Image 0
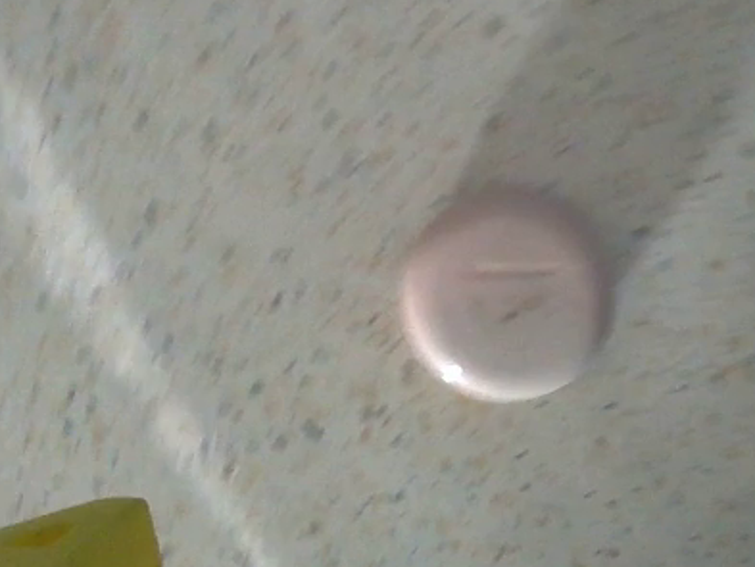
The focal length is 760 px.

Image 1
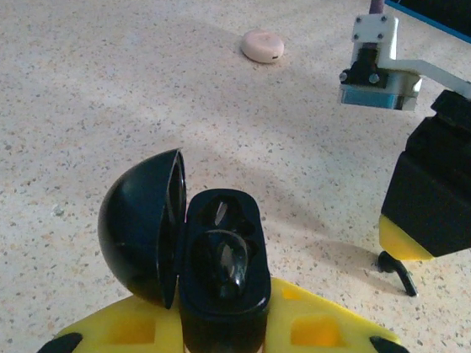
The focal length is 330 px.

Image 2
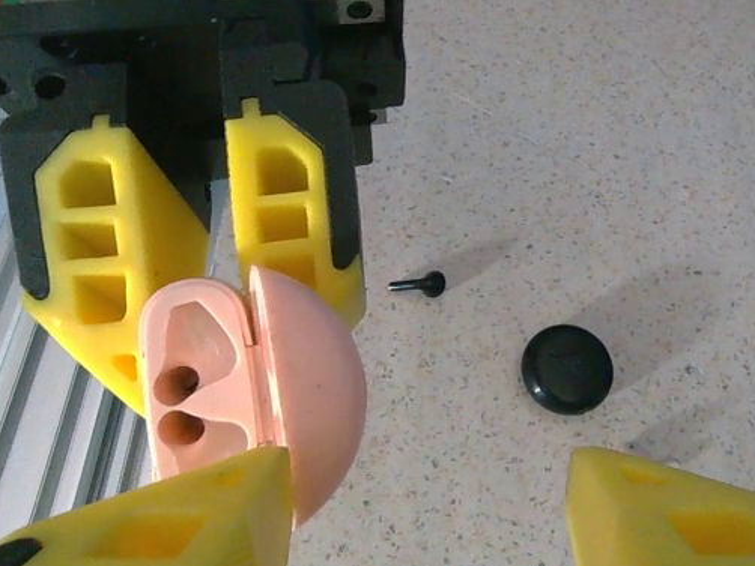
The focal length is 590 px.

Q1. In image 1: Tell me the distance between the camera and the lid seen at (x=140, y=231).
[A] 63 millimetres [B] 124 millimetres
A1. A

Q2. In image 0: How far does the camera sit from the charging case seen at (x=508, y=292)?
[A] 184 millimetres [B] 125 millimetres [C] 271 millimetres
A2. A

